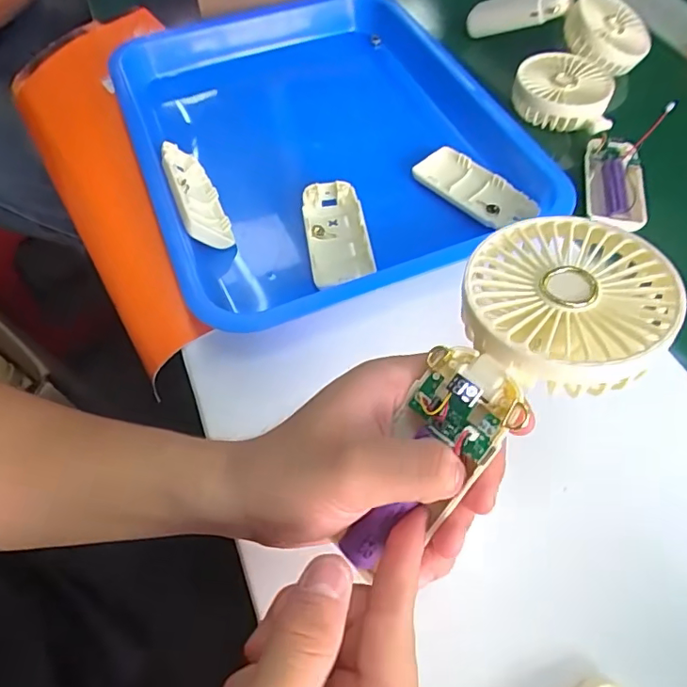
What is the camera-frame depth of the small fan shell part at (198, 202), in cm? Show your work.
Opposite edges: (171, 142), (217, 249)
Real size across the line of sight: about 9.4 cm
Size in the image = sqrt((217 - 171)^2 + (249 - 142)^2) = 116 px
Focal length: about 530 px
Depth = focal length * real size / size in the image = 530 * 9.4 / 116 = 42.9 cm
